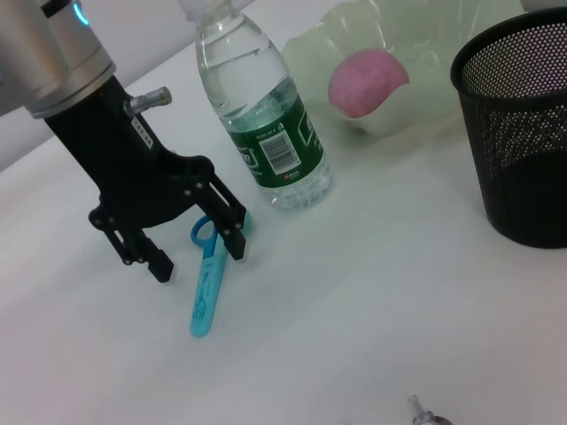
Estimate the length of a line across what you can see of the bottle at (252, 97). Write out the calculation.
Real size: about 5.7 cm
Edges: (217, 114), (292, 80)
Apparent size = sqrt((292 - 217)^2 + (114 - 80)^2) = 82 px
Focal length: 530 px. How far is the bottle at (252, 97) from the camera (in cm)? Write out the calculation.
Distance from the camera = focal length * real size / apparent size = 530 * 5.7 / 82 = 36.8 cm
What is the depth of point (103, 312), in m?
0.425
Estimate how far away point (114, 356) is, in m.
0.381
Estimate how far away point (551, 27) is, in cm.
29.0
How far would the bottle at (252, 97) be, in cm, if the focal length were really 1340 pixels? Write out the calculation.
Distance from the camera = focal length * real size / apparent size = 1340 * 5.7 / 82 = 93.1 cm
